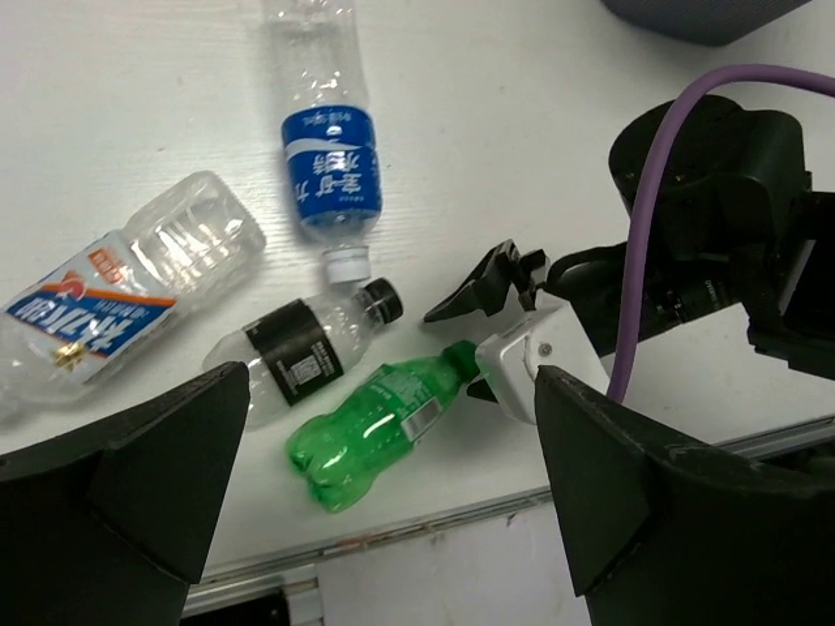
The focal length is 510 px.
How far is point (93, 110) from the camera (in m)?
0.346
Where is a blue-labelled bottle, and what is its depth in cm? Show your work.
Location: (326, 129)
Edge pixels: (283, 144), (373, 132)
Size in the image = √((373 − 283)² + (144 − 132)²) = 91 px
True size ≈ 6.1 cm
Distance from the camera = focal length × true size ÷ size in the image = 510 × 6.1 ÷ 91 = 34.2 cm
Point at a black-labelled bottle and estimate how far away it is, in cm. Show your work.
Location: (311, 339)
Edge pixels: (284, 306), (334, 380)
Size in the image = √((334 − 284)² + (380 − 306)²) = 89 px
True size ≈ 5.8 cm
Distance from the camera = focal length × true size ÷ size in the image = 510 × 5.8 ÷ 89 = 33.2 cm
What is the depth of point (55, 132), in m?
0.338
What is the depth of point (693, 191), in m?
0.213
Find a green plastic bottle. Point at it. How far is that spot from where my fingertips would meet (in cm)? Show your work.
Where the fingertips would meet: at (389, 375), depth ≈ 14.9 cm
Green plastic bottle: at (341, 450), depth ≈ 32.7 cm
Forward = object depth − fingertip depth = 32.7 − 14.9 = 17.8 cm
Right of the fingertips ≈ -3.7 cm
Down from the fingertips ≈ 6.8 cm
Total distance = √(forward² + right² + down²) = √(17.8² + (-3.7)² + 6.8²) = 19.4 cm
